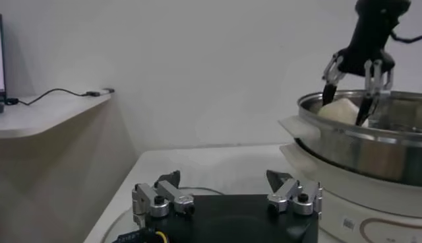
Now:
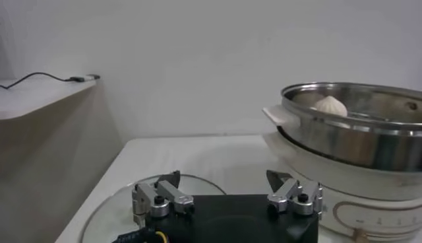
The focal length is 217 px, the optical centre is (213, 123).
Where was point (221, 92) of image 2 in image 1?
[234, 102]
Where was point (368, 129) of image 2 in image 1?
[395, 140]
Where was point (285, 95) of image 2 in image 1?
[301, 105]
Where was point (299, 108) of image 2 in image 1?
[316, 119]
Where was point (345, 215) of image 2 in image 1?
[373, 233]
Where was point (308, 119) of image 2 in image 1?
[328, 130]
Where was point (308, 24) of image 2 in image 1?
[322, 30]
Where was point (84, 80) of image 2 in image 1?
[99, 94]
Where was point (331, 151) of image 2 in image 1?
[355, 164]
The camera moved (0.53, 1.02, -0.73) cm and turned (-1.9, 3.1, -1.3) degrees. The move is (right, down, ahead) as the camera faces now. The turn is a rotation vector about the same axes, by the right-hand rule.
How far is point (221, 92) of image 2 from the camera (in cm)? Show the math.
In image 1: (234, 102)
Lens distortion: small
Corrected for the turn = (234, 102) rotated by (1.9, -3.1, 1.3) degrees = (223, 95)
Shift in y = 95 - 92 = 3 px, too small to triangulate
Depth ~ 73.2 cm
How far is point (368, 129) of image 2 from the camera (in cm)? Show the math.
In image 1: (395, 140)
Lens distortion: small
Corrected for the turn = (395, 140) rotated by (1.9, -3.1, 1.3) degrees = (375, 136)
Shift in x = 375 - 368 = 7 px, too small to triangulate
Depth ~ 29.4 cm
